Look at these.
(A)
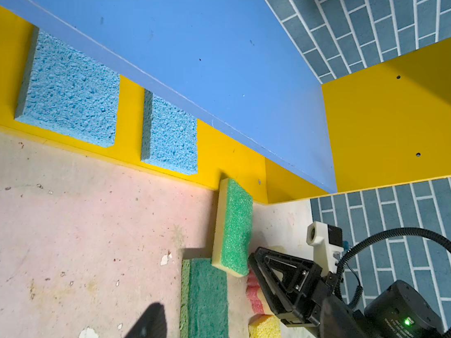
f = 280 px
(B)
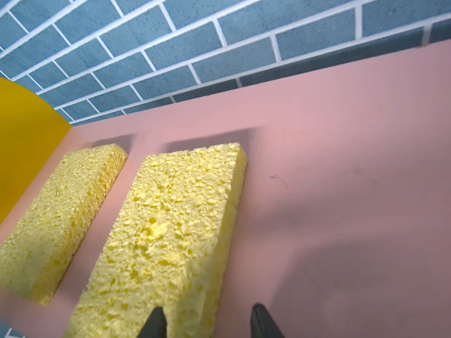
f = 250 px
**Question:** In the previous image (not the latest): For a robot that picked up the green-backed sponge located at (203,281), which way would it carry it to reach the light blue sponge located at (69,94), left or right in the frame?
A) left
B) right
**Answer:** A

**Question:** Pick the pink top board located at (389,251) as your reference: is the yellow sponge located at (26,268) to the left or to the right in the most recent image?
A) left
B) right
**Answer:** A

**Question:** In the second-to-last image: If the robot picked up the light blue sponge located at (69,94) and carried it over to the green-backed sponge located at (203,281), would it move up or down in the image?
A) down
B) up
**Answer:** A

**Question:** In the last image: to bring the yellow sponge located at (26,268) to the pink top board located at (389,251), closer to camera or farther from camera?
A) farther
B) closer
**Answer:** B

